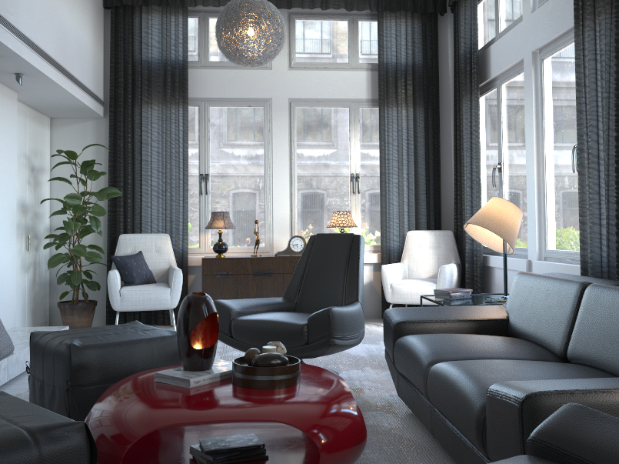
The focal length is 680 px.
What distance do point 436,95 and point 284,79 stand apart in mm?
1457

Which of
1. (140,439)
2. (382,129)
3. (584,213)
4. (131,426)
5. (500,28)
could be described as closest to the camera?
(131,426)

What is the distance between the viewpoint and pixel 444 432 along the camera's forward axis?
2.45 metres

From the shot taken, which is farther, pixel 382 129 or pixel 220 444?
pixel 382 129

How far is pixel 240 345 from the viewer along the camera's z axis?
12.4 feet

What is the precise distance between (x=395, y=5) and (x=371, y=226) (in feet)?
6.91

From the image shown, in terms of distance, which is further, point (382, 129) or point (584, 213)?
point (382, 129)

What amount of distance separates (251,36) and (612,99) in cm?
272

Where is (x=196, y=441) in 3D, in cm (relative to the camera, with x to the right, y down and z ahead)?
(-44, 82, 274)

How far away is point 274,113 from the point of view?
21.0ft

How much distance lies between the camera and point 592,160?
12.1 ft

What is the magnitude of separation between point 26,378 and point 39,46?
2.07 metres

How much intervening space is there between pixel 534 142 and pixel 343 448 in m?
3.26

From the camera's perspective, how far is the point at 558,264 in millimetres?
4337

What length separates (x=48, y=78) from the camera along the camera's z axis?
461cm

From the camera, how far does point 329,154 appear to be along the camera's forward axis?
6.47 metres

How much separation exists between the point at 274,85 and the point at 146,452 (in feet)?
14.5

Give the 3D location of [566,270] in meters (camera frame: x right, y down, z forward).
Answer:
(1.60, 0.24, 4.23)

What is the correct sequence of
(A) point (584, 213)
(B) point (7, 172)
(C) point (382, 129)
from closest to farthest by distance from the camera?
(A) point (584, 213) < (B) point (7, 172) < (C) point (382, 129)

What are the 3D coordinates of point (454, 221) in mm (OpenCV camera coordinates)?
(1337, -93, 6241)

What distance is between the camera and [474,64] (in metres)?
5.73

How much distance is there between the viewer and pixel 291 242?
19.8ft
